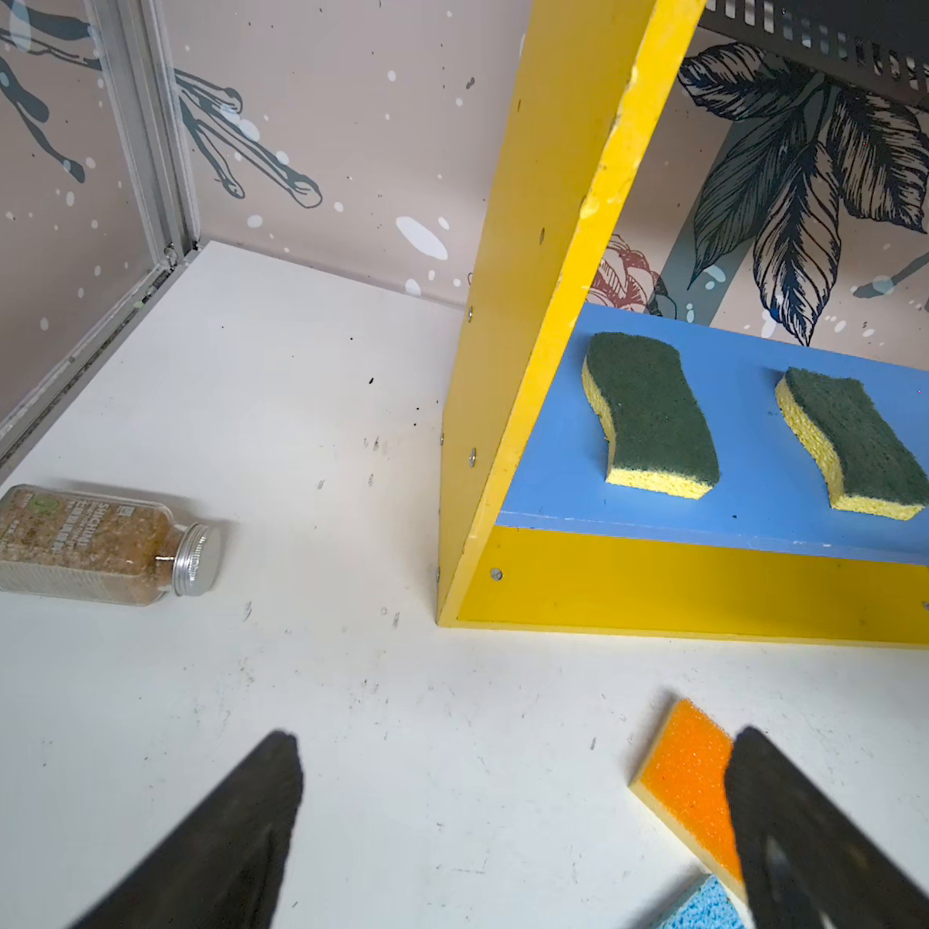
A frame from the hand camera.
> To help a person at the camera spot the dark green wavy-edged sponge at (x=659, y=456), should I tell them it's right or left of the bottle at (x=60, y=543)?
right
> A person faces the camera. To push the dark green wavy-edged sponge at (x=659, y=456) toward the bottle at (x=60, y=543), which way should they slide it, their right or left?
right
